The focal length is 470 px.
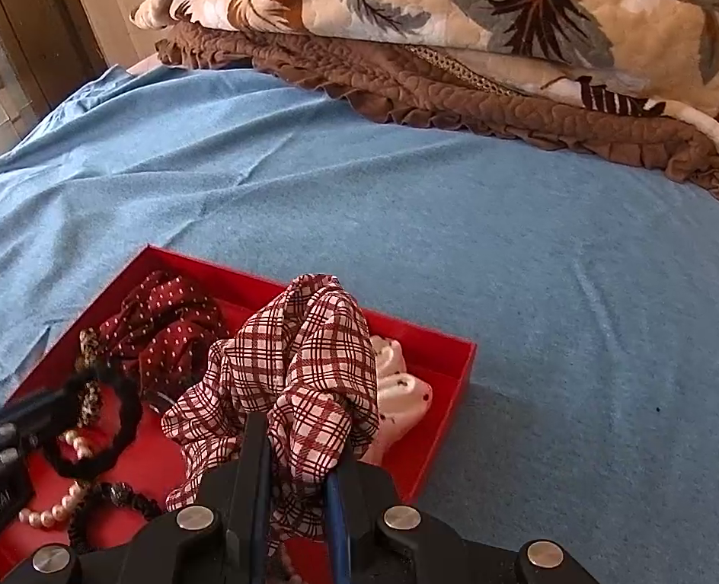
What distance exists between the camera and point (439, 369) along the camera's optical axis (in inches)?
10.07

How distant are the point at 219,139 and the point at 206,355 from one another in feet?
0.920

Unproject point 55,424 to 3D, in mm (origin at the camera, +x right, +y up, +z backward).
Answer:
(-130, -58, -166)

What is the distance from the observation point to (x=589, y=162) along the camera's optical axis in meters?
0.399

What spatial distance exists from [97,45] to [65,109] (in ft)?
1.779

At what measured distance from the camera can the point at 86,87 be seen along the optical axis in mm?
636

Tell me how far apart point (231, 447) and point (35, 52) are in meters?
1.163

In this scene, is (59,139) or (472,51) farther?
(59,139)

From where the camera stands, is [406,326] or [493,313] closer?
[406,326]

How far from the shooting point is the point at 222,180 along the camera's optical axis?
0.418 meters

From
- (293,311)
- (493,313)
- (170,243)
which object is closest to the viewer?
(293,311)

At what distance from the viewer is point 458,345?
0.782 ft

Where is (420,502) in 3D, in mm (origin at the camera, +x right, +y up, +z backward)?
(33, -104, -215)

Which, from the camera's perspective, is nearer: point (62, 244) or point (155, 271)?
point (155, 271)

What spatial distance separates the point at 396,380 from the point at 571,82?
32.7 cm

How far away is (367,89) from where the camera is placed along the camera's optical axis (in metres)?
0.478

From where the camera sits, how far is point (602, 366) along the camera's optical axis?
0.255 metres

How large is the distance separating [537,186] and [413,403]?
0.244 metres

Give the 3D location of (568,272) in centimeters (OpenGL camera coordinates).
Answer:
(14.9, 1.4, -30.7)

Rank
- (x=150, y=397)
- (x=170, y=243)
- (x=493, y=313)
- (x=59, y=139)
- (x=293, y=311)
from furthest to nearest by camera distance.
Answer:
1. (x=59, y=139)
2. (x=170, y=243)
3. (x=493, y=313)
4. (x=150, y=397)
5. (x=293, y=311)

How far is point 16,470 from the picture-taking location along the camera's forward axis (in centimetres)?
11.5

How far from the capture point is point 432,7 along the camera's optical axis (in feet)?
1.196

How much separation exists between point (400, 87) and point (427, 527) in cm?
46.6
